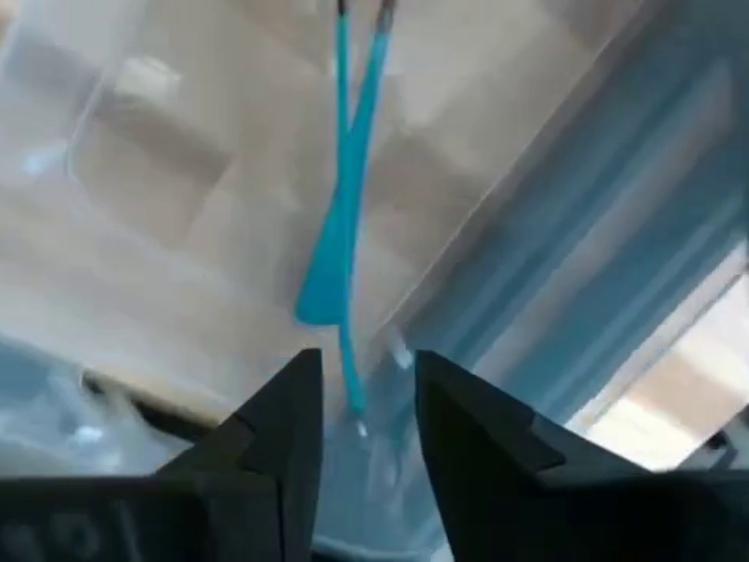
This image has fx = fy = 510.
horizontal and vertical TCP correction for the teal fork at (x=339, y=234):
left: 1 cm, up: 1 cm
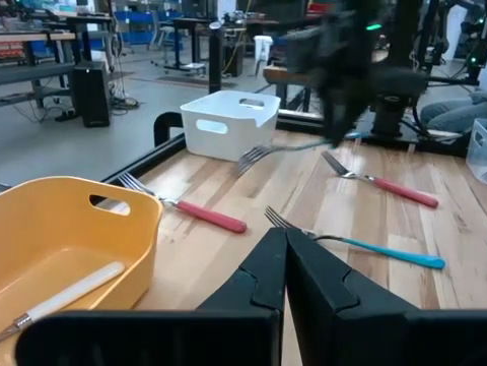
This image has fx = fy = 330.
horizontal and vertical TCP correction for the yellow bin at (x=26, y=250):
left: 22 cm, down: 10 cm
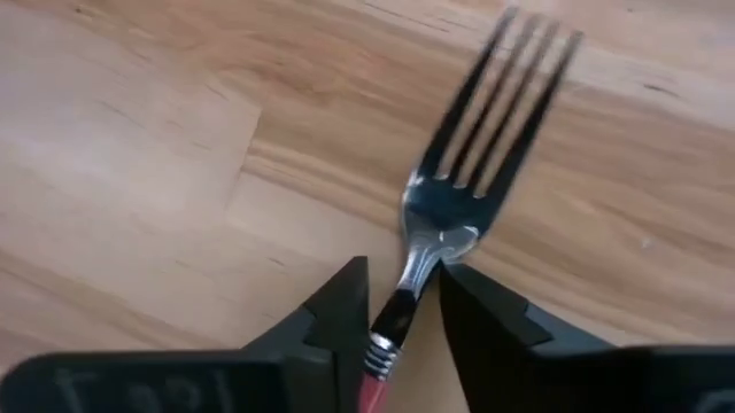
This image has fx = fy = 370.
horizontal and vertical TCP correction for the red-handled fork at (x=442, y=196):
right: 1 cm, up: 2 cm
